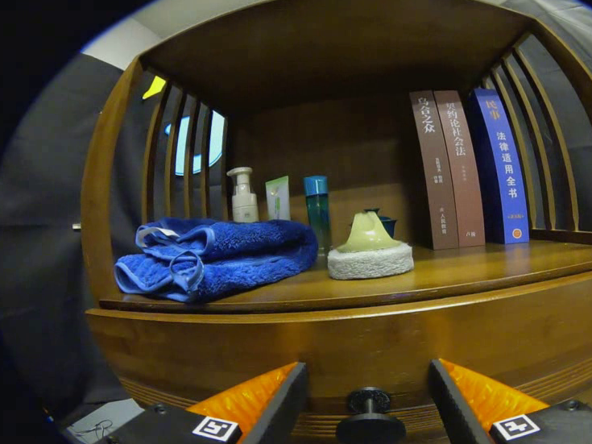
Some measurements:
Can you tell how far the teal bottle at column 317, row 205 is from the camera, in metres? 0.426 metres.
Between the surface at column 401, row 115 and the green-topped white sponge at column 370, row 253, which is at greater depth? The surface at column 401, row 115.
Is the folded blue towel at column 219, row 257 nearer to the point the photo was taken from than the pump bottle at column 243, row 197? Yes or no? Yes.
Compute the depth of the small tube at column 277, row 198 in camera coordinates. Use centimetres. 44.5 centimetres.
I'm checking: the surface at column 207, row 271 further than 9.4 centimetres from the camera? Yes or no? Yes.
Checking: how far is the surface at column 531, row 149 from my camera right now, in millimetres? 257 millimetres.
